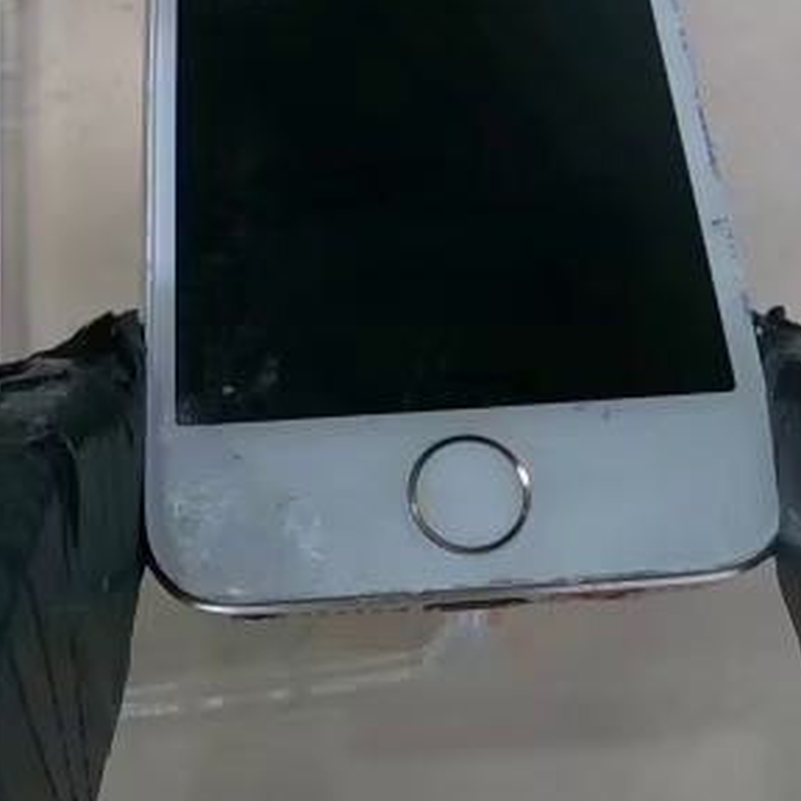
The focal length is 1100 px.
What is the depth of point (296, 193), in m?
0.10
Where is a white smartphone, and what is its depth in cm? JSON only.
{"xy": [457, 371], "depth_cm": 9.5}
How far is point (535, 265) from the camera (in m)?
0.10
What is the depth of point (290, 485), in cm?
9.1
